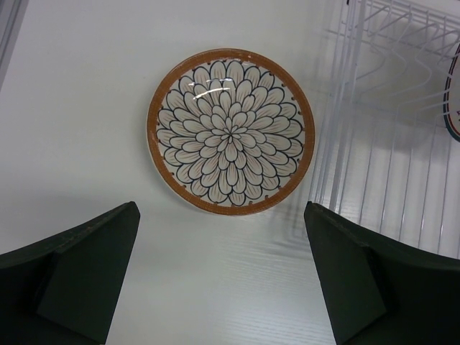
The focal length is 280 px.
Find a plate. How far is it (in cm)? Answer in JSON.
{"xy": [231, 126], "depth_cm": 36.5}
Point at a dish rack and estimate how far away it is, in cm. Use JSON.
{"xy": [387, 163], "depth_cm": 40.2}
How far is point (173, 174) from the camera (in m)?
0.331
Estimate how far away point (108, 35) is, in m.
0.363
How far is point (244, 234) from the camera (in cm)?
36.1
